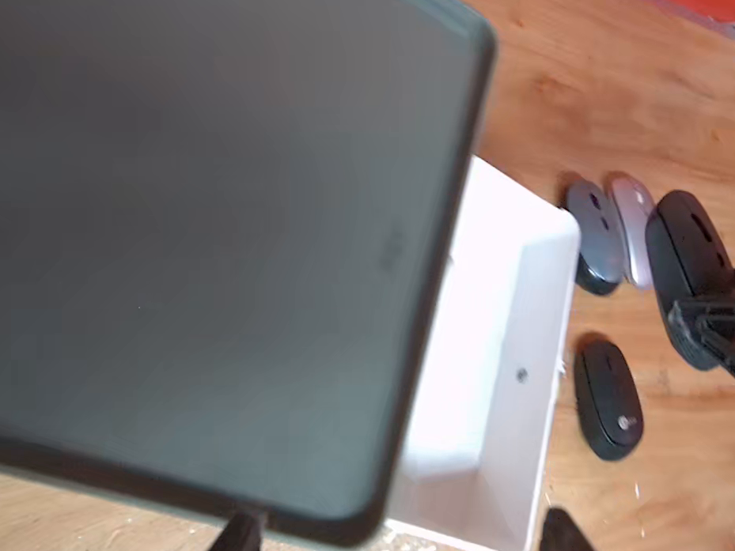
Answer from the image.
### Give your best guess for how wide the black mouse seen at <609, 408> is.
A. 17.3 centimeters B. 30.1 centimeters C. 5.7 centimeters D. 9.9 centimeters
C

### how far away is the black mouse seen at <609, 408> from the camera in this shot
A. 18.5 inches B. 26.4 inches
A

